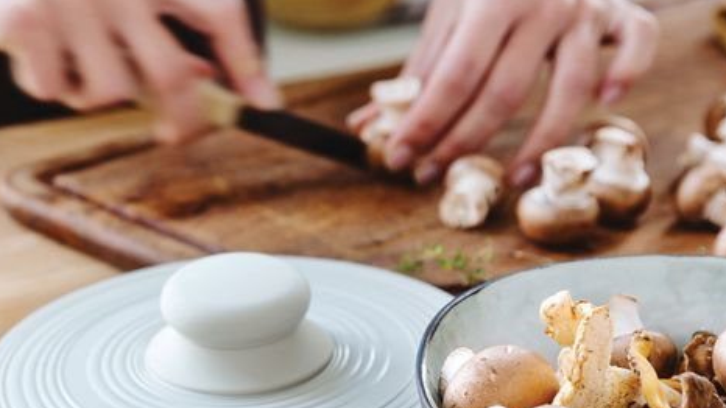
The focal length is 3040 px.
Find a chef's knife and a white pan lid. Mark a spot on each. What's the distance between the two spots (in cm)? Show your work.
Chef's knife: pixel (285, 130), depth ≈ 137.7 cm
White pan lid: pixel (217, 379), depth ≈ 113.2 cm
Difference in the image plane ≈ 11.7 cm
Depth difference = 137.7 − 113.2 = 24.5 cm
Straight-line distance = √(difference in the image plane² + depth difference²) = √(11.7² + 24.5²) = 27.2 cm
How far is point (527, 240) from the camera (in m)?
1.298
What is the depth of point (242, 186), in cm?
137.3
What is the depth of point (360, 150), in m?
1.387
